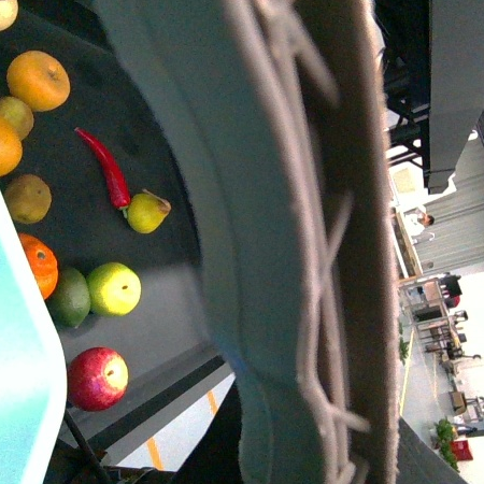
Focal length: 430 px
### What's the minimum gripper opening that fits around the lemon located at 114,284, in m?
About 0.075 m.

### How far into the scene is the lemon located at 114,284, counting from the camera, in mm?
About 606 mm.

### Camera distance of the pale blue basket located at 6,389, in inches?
Depth: 9.1 in.

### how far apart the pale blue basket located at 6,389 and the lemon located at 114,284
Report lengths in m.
It comes to 0.381 m.

